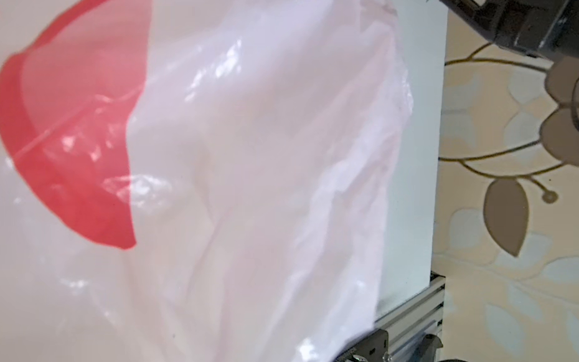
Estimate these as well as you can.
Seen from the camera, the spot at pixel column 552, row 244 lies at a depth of 70 cm.
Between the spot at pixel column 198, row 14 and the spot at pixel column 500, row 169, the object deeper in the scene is the spot at pixel column 500, row 169.
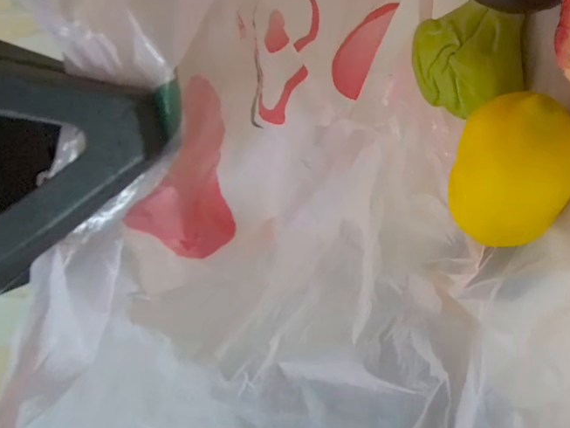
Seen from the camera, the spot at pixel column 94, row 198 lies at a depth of 16 cm.
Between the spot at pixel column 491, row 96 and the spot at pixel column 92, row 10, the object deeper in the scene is the spot at pixel column 491, row 96.
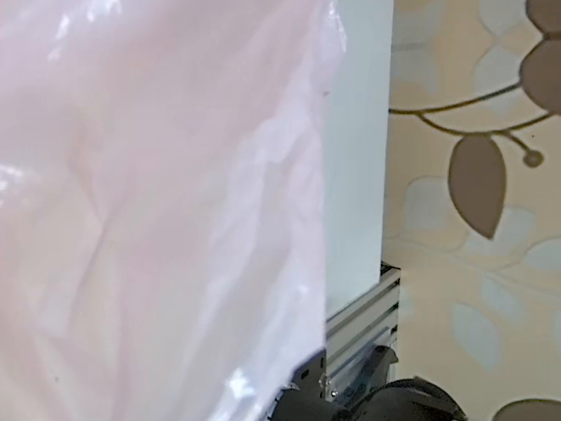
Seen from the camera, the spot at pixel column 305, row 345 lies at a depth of 10 cm.
